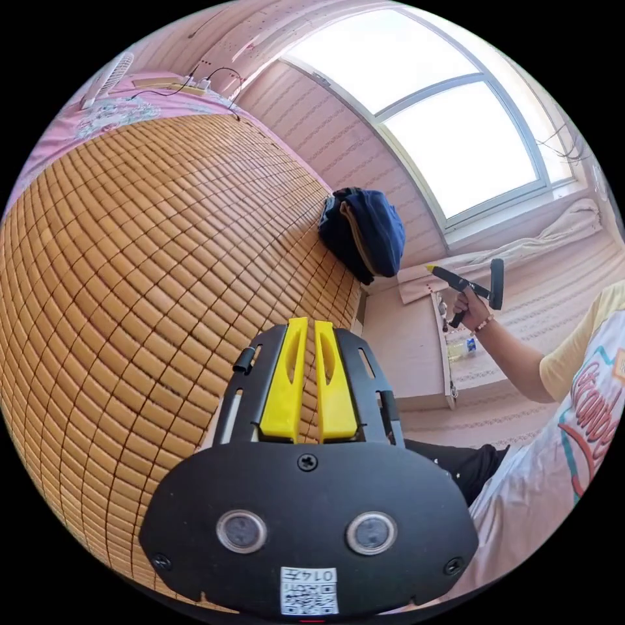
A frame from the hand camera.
[request] Compute the depth of point (349, 314) in camera coordinates.
A. 24.7 centimetres
B. 42.8 centimetres
[reply] B.
[request] From the camera, how far is point (369, 422)?
A. 6.2 centimetres
B. 13.3 centimetres
C. 28.4 centimetres
[reply] A.
[request] What is the depth value of point (344, 311)?
A. 20.9 centimetres
B. 41.6 centimetres
C. 165.5 centimetres
D. 83.0 centimetres
[reply] B.
[request] Quick one: depth of point (463, 249)?
A. 52.7 centimetres
B. 102.0 centimetres
[reply] B.
[request] Quick one: depth of point (190, 249)?
A. 31.6 centimetres
B. 20.9 centimetres
[reply] B.
[request] What depth does the camera see point (275, 224) at?
A. 120.4 centimetres
B. 34.3 centimetres
C. 225.6 centimetres
D. 64.3 centimetres
[reply] B.
